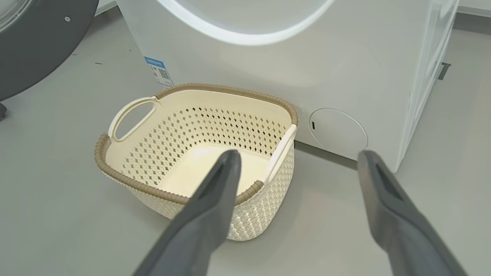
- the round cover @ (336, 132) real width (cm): 11.0
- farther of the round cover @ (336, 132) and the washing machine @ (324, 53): round cover
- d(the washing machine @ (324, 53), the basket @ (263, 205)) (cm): 23.2
